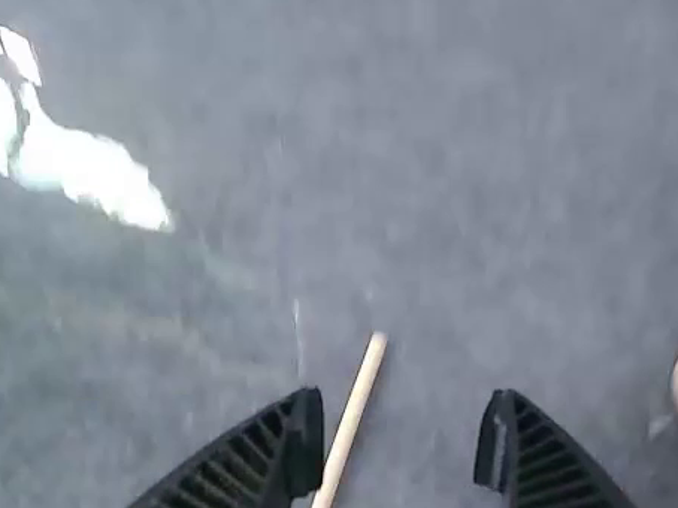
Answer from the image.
point [153, 359] z-depth = 229 mm.
the single loose chopstick at [344, 420] z-depth = 214 mm.
point [153, 41] z-depth = 289 mm.
